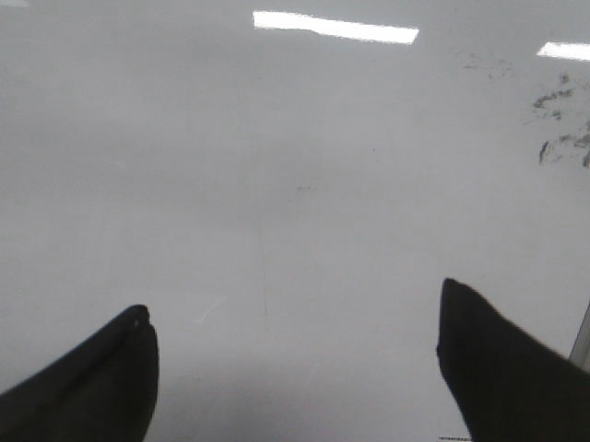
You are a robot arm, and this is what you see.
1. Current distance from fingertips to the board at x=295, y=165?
0.197 m
